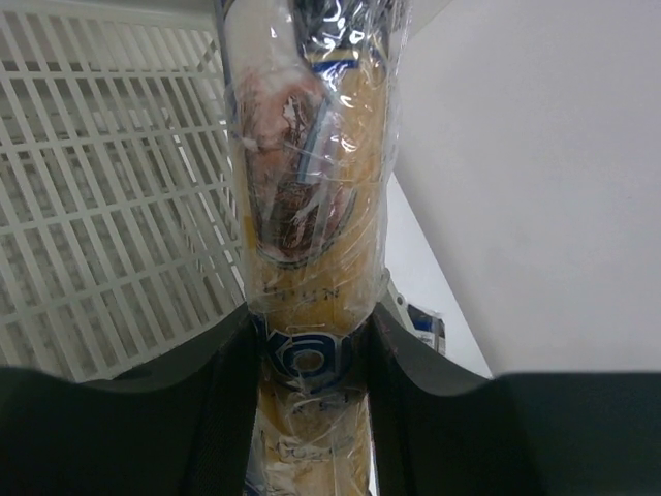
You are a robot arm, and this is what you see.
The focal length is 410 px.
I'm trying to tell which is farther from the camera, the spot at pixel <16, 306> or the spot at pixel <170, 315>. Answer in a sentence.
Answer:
Depth comparison of the spot at pixel <16, 306> and the spot at pixel <170, 315>: the farther is the spot at pixel <170, 315>.
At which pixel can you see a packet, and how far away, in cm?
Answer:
<310, 196>, 10 cm
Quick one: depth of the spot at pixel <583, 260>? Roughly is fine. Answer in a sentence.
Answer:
By my estimate, the spot at pixel <583, 260> is 61 cm from the camera.
